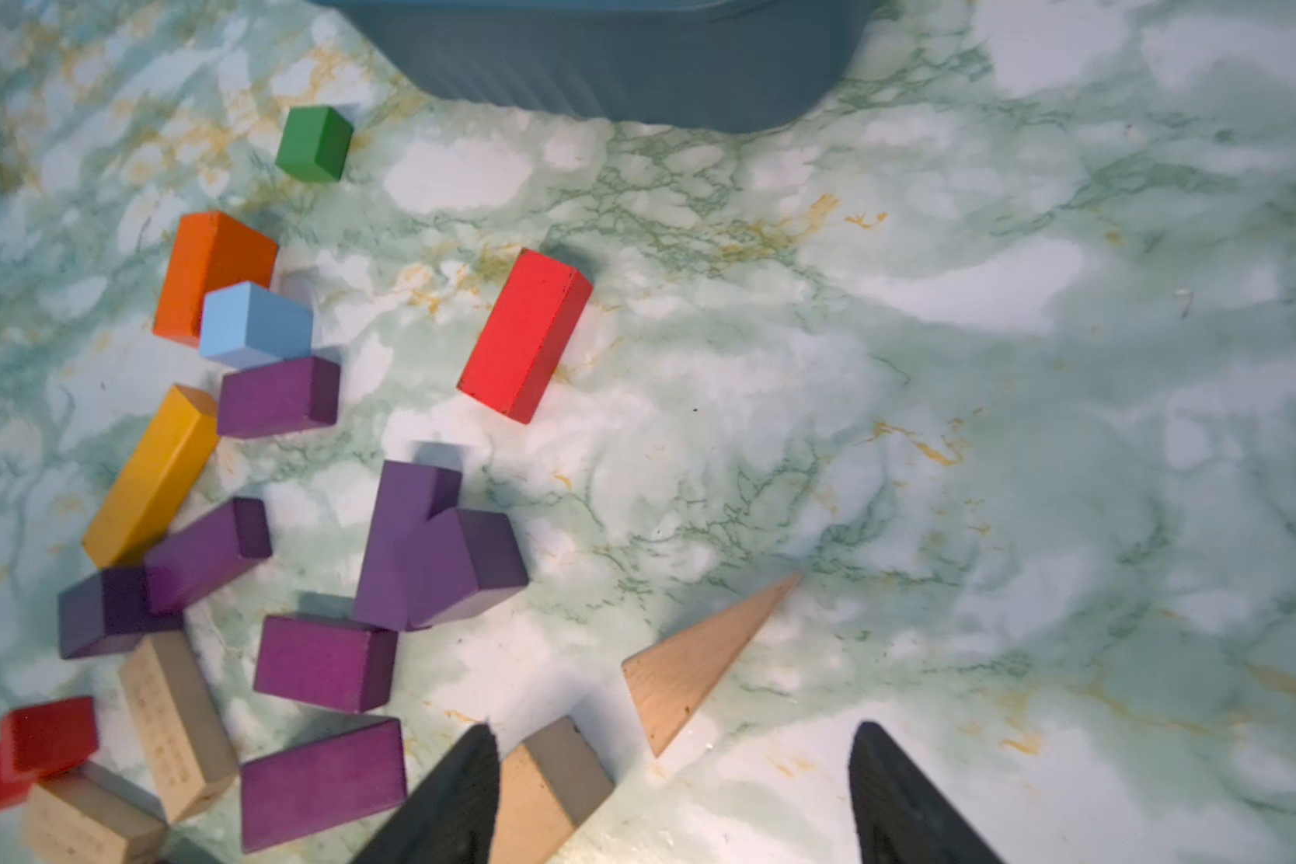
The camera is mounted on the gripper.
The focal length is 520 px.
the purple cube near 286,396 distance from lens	0.234 m
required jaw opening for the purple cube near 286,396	0.031 m
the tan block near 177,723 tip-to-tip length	0.077 m
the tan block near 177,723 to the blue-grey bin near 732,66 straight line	0.324 m
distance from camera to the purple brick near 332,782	0.197 m
